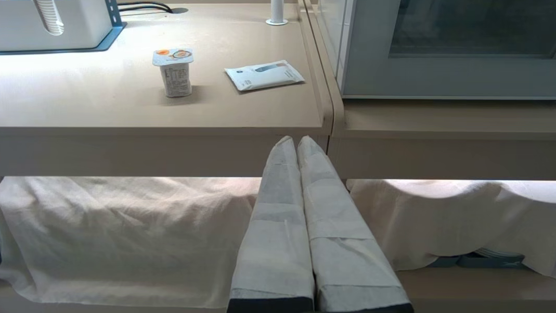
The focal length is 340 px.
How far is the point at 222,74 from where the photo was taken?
2.080 feet

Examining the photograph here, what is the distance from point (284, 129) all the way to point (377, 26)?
19.0 cm

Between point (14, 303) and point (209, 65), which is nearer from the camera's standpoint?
point (209, 65)

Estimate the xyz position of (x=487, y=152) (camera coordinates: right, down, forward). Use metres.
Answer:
(0.325, -0.005, 0.534)

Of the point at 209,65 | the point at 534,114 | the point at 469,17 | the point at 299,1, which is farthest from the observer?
the point at 299,1

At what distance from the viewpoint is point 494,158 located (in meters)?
0.543

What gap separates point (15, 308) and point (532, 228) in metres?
1.284

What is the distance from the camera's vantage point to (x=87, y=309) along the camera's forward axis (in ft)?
2.687

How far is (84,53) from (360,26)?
580 millimetres

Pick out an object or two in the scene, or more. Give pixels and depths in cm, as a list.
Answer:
- cup (175, 72): 53.6 cm
- mini fridge (459, 35): 48.9 cm
- flat white packet (264, 74): 62.4 cm

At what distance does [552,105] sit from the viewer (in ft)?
1.857

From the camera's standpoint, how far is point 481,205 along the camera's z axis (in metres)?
0.776

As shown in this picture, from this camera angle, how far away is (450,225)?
2.599 ft

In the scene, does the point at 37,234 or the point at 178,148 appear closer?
the point at 178,148

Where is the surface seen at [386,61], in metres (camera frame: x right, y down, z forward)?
(0.160, -0.140, 0.508)

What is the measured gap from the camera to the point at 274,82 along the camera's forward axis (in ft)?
1.964

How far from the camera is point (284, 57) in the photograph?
699 mm

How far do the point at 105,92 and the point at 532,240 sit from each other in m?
0.972
